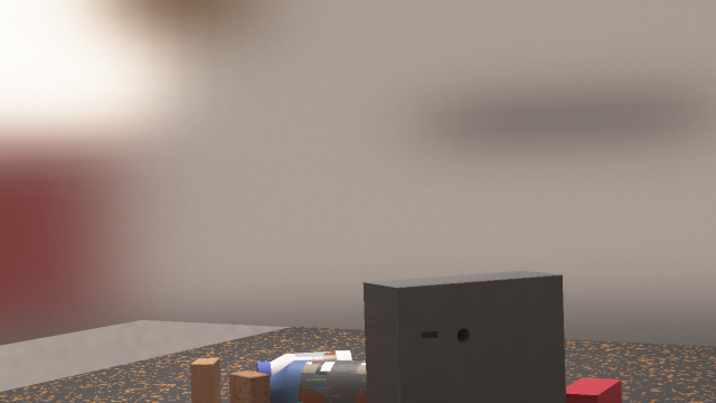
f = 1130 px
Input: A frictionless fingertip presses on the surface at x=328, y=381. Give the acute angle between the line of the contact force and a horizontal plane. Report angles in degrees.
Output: 37
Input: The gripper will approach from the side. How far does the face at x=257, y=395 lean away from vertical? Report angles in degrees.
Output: 0
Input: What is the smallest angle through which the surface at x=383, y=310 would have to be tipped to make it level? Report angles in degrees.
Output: 90
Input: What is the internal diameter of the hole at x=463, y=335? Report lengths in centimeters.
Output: 1.1
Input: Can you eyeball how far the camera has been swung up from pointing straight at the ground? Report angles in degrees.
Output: 89
